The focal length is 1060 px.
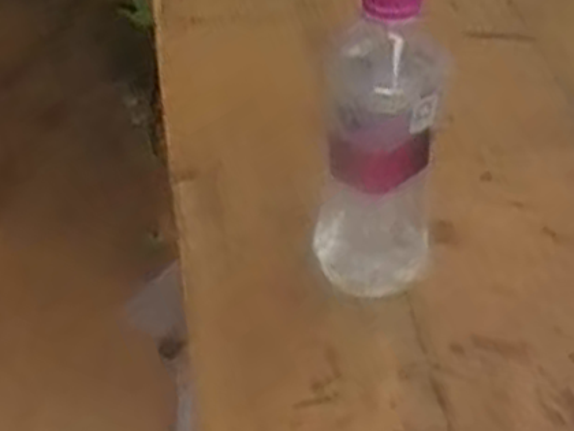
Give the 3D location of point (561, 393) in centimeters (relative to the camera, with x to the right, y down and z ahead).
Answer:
(14.9, 9.7, 57.0)

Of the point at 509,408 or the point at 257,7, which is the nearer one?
the point at 509,408

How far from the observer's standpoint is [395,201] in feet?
2.014

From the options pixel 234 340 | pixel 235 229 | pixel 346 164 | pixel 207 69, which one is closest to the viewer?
pixel 346 164

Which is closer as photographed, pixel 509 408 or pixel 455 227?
pixel 509 408

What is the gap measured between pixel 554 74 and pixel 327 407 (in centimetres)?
34.7

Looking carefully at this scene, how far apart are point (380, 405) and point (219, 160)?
0.221 meters

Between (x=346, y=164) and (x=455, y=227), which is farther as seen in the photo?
(x=455, y=227)

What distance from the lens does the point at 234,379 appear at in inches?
22.90

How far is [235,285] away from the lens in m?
0.650

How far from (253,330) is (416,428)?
114 mm

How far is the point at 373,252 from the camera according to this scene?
618mm

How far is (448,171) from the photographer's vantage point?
694 mm

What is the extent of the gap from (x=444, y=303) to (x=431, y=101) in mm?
134

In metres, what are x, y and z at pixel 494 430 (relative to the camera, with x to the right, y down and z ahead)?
(0.108, 0.112, 0.551)

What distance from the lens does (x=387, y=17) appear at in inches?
19.79

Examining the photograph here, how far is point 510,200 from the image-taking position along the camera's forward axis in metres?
0.679

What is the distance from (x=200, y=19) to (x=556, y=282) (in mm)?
363

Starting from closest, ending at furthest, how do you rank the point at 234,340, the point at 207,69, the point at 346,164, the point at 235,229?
1. the point at 346,164
2. the point at 234,340
3. the point at 235,229
4. the point at 207,69

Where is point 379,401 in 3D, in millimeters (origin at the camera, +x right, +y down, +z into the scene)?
(49, 99, 568)

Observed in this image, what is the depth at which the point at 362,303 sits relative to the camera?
0.615 meters

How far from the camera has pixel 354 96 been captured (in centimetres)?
53.2

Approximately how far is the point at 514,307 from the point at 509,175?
0.116 metres
